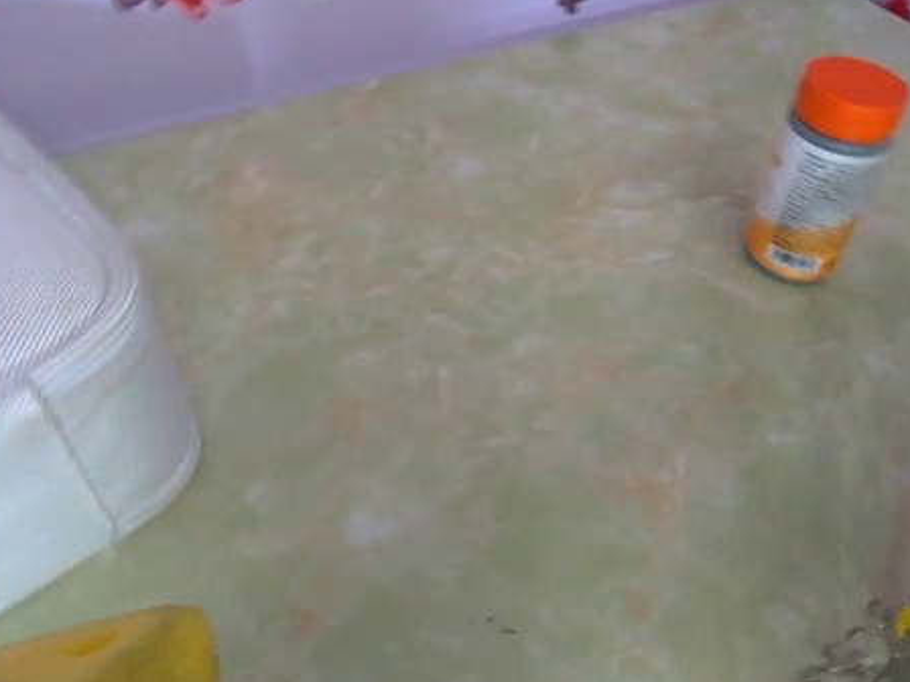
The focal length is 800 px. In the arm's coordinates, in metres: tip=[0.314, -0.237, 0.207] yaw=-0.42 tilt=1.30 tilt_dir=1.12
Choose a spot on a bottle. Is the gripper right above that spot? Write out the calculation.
Bottle: pixel (825, 167)
Spot straight below the gripper: below the image
Gap right in the image ≈ 0.133 m
Gap up in the image ≈ 0.289 m
Image right, in the arm's axes = (cos(yaw), sin(yaw)) = (cos(-0.42), sin(-0.42)) = (0.913, -0.408)
Image up, in the arm's axes = (-sin(yaw), cos(yaw)) = (0.408, 0.913)
Move = gap right · image right + gap up · image up = 0.133 · (0.913, -0.408) + 0.289 · (0.408, 0.913) = (0.239, 0.210) m
New position = tip + move = (0.314, -0.237) + (0.239, 0.210) = (0.553, -0.027) m
Distance to move = √(0.239² + 0.210²) = 0.318 m
Lined up (within 0.02 m)? 0.318 ≥ 0.02, so no
